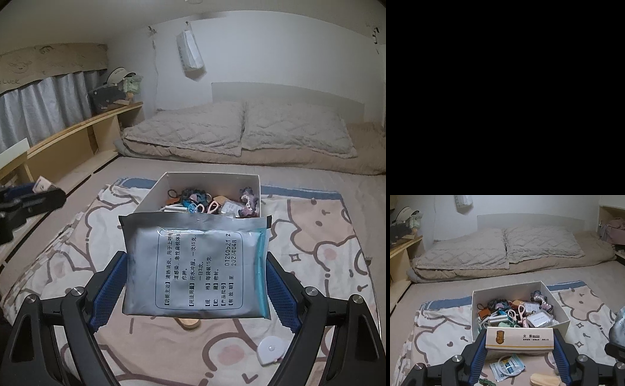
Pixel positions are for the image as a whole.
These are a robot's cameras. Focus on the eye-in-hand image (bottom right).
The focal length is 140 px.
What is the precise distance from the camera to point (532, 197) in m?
1.07

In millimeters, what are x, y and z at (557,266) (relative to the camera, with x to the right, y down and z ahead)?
(396, -197, 1016)

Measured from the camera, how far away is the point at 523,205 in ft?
3.64

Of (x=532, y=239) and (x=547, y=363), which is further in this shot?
(x=532, y=239)

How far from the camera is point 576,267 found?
1.03 metres

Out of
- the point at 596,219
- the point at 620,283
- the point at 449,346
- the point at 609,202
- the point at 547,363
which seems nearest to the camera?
the point at 547,363

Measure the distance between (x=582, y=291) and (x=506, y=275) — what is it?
1.695 ft

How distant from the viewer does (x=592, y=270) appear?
97.1 cm

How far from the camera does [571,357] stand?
72 mm

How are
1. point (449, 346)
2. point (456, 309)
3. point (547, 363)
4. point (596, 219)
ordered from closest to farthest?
point (547, 363), point (449, 346), point (456, 309), point (596, 219)

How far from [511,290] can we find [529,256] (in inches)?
19.15

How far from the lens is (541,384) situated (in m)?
0.30

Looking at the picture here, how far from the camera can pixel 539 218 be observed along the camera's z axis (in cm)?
119.1

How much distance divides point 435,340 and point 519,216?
1203mm

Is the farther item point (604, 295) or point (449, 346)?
point (604, 295)

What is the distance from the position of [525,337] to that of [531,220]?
52.24 inches

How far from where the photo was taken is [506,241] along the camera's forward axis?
1.06 meters

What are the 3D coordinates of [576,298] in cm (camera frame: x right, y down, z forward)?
(36.0, 4.1, 64.7)

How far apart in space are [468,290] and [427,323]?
342 millimetres

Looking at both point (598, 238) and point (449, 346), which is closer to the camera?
point (449, 346)

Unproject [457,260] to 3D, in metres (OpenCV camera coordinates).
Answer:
(-0.359, -0.219, 0.918)

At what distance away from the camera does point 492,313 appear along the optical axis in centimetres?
55.5

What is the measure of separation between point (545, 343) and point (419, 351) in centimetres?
51.7
